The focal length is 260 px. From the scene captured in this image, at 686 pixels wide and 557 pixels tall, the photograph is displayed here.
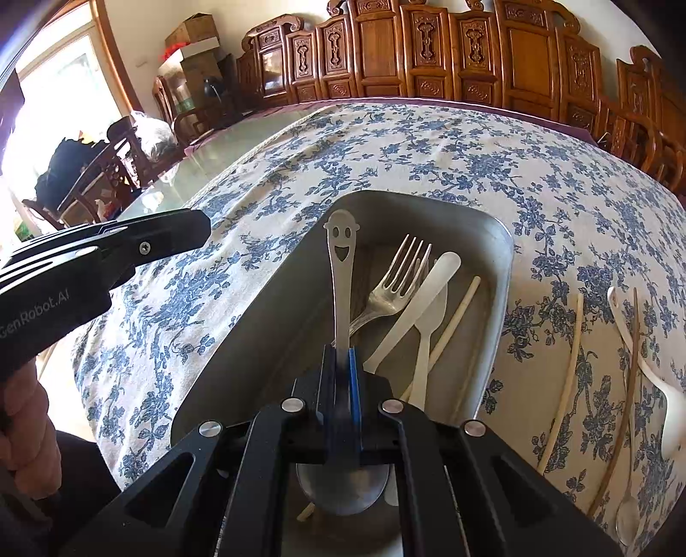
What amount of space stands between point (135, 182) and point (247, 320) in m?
1.605

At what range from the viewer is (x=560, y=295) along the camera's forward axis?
6.03 inches

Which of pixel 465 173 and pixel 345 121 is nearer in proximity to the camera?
pixel 465 173

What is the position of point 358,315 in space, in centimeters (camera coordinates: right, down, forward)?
(1.1, 1.8, 17.6)

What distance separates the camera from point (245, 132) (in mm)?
611

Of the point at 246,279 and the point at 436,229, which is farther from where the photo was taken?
the point at 246,279

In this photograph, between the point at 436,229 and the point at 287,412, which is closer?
the point at 287,412

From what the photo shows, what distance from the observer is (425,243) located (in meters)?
0.184

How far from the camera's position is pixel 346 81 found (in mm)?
1053

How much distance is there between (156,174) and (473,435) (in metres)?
1.758

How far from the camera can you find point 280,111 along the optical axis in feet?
3.882

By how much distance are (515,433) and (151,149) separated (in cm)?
199.5

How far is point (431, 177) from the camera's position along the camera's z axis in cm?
27.2

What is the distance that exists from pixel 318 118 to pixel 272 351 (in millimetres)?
554

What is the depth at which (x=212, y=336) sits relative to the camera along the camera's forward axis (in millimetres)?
197

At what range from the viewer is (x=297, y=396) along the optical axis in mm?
88

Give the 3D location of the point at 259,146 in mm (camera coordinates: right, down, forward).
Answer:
(-167, -290, 464)

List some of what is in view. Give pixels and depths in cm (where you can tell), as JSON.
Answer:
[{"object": "pale chopstick", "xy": [459, 314], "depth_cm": 16.1}, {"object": "white plastic knife", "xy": [422, 291], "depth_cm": 15.7}, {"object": "white ceramic spoon", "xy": [660, 385]}, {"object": "small metal spoon", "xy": [627, 510]}, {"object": "steel fork", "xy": [396, 279], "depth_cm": 17.2}, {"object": "steel spoon", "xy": [341, 274], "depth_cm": 12.1}]
